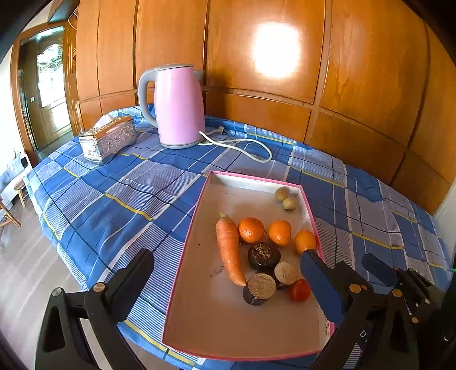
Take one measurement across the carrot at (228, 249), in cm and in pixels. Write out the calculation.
Physical size ≈ 2.4 cm
Edge pixels: (219, 251), (238, 248)
Size in pixels = √((238 - 219)² + (251 - 248)²) = 19 px
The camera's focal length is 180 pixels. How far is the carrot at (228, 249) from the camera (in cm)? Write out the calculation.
Depth = focal length · physical size / size in pixels = 180 · 2.4 / 19 = 22.7 cm
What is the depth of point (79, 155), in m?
0.463
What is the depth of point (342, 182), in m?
0.403
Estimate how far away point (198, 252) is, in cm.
23.4
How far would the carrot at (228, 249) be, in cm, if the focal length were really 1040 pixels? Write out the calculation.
Depth = focal length · physical size / size in pixels = 1040 · 2.4 / 19 = 131.4 cm
